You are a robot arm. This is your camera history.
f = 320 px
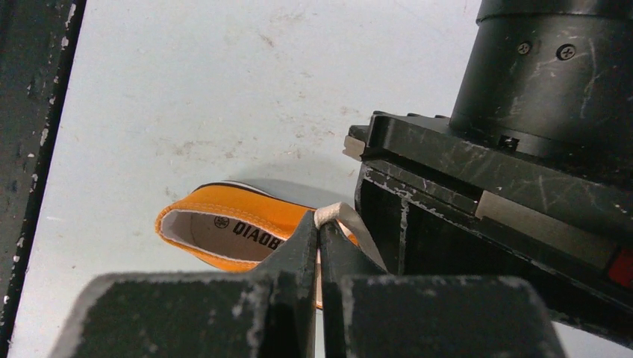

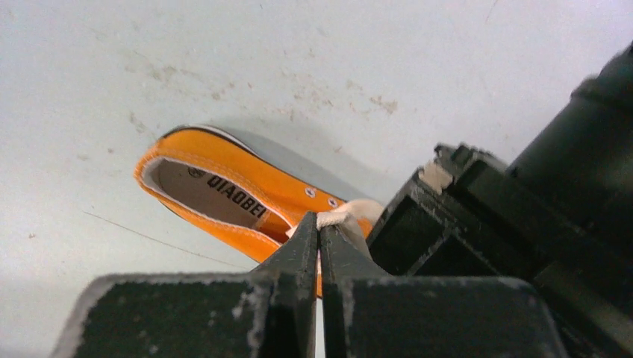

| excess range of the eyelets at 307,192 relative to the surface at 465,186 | 12.0 centimetres. |
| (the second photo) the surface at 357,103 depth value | 25.9 centimetres. |
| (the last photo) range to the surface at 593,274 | 8.6 centimetres. |
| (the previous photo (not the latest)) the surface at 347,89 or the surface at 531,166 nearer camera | The surface at 531,166. |
